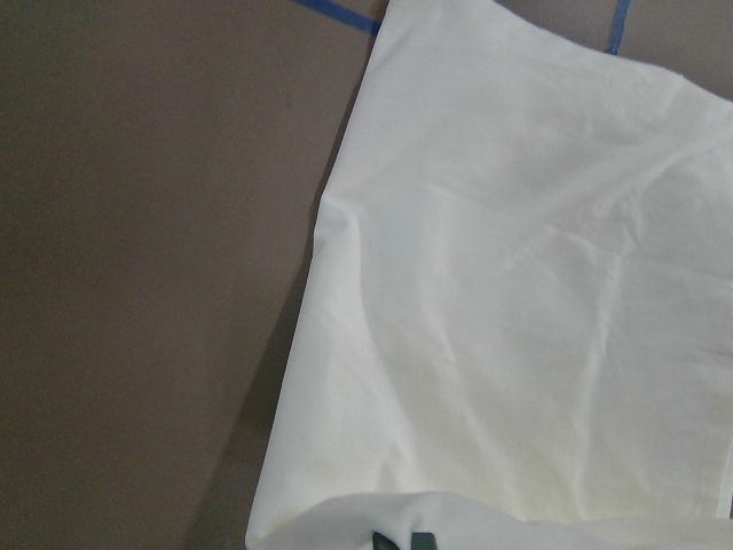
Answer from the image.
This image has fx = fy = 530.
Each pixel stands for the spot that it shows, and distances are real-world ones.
- Now find how far the spot at pixel (x=692, y=230) is from the spot at pixel (x=596, y=17). Use a full sentence.
- Between the spot at pixel (x=596, y=17) and the spot at pixel (x=692, y=230), the distance is 16.4cm.
- What distance is the spot at pixel (x=530, y=196) from the camera at? Use a full sentence.
- The distance from the camera to the spot at pixel (x=530, y=196) comes out to 34.7cm.
- Quick one: depth of the spot at pixel (x=578, y=134)? Use a full sentence.
- Along the camera's viewing axis, the spot at pixel (x=578, y=134) is 35.7cm out.
